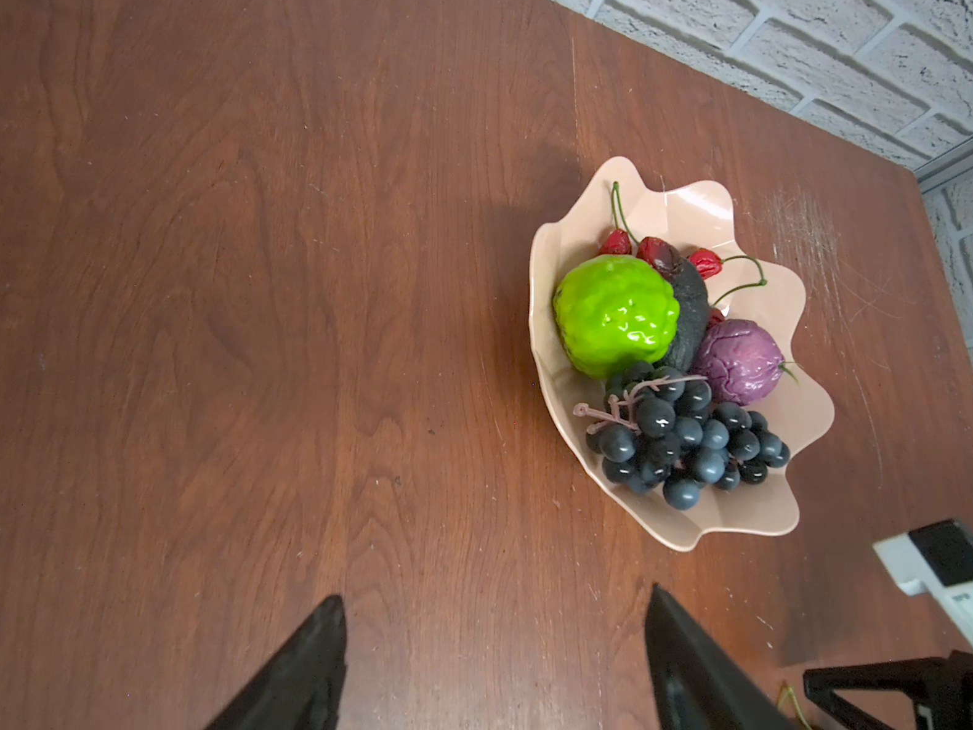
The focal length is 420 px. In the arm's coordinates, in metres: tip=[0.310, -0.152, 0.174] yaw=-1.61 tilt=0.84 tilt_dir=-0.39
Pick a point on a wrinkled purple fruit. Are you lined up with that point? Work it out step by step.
Wrinkled purple fruit: pixel (739, 363)
Spot straight below the gripper: (394, 554)
Offset right in the image ≈ 0.221 m
Offset up in the image ≈ 0.114 m
Image right, in the arm's axes = (cos(yaw), sin(yaw)) = (cos(-1.61), sin(-1.61)) = (-0.039, -0.999)
Image up, in the arm's axes = (-sin(yaw), cos(yaw)) = (0.999, -0.039)
Move = offset right × image right + offset up × image up = 0.221 × (-0.039, -0.999) + 0.114 × (0.999, -0.039) = (0.105, -0.225) m
Target = tip + move = (0.310, -0.152) + (0.105, -0.225) = (0.415, -0.377) m
Distance to move = √(0.105² + (-0.225)²) = 0.248 m
Lined up (within 0.02 m)? 0.248 ≥ 0.02, so no
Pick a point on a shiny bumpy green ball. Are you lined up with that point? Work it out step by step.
Shiny bumpy green ball: pixel (615, 317)
Spot straight below the gripper: (394, 554)
Offset right in the image ≈ 0.115 m
Offset up in the image ≈ 0.129 m
Image right, in the arm's axes = (cos(yaw), sin(yaw)) = (cos(-1.61), sin(-1.61)) = (-0.039, -0.999)
Image up, in the arm's axes = (-sin(yaw), cos(yaw)) = (0.999, -0.039)
Move = offset right × image right + offset up × image up = 0.115 × (-0.039, -0.999) + 0.129 × (0.999, -0.039) = (0.124, -0.120) m
Target = tip + move = (0.310, -0.152) + (0.124, -0.120) = (0.434, -0.272) m
Distance to move = √(0.124² + (-0.120)²) = 0.173 m
Lined up (within 0.02 m)? 0.173 ≥ 0.02, so no
